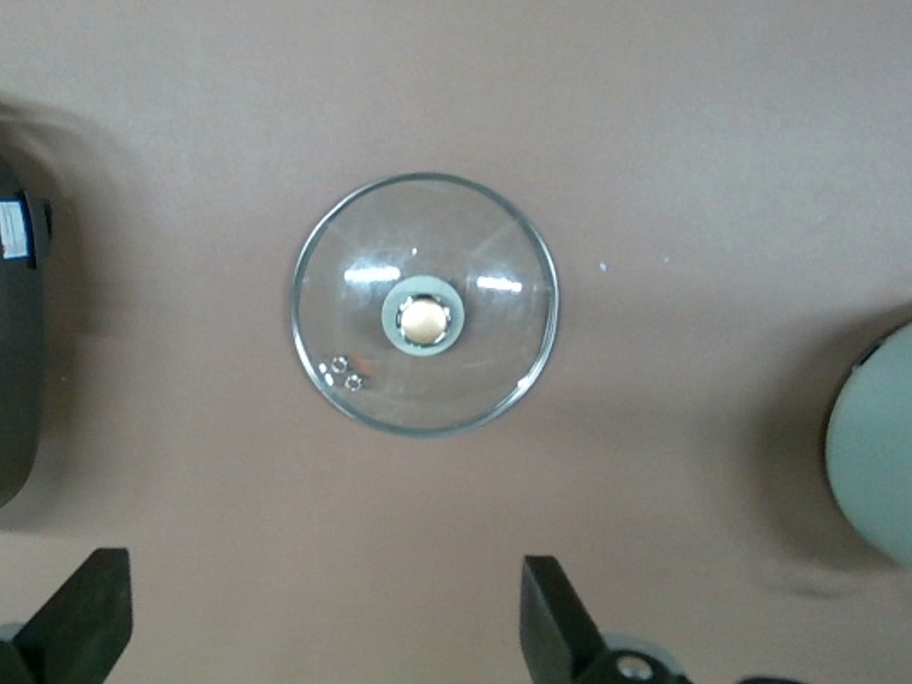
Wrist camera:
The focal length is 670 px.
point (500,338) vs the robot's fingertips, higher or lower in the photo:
higher
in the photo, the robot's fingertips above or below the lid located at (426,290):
below
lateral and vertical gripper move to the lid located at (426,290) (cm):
5.7 to the right, 6.9 up
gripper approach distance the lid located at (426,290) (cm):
40.0
